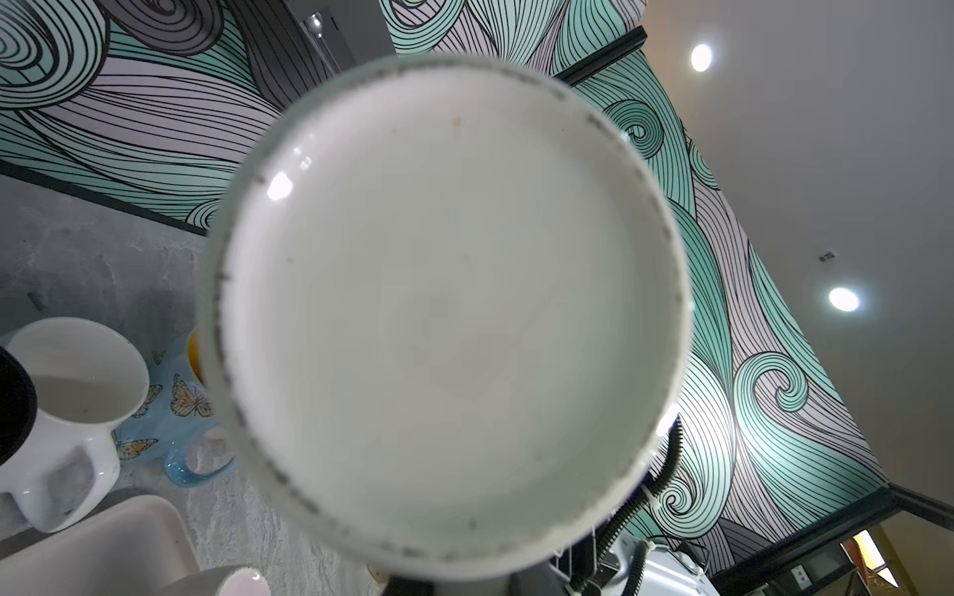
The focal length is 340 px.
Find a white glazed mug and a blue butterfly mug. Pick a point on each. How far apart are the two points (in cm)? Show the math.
White glazed mug: at (84, 367), depth ≈ 27.3 cm
Blue butterfly mug: at (157, 433), depth ≈ 29.3 cm
Gap across the image ≈ 7.1 cm
Depth gap = 29.3 - 27.3 = 2.0 cm
Distance = √(gap across the image² + depth gap²) = √(7.1² + 2.0²) = 7.4 cm
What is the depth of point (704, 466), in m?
0.706
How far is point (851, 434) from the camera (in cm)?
70.0
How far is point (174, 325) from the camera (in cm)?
43.0
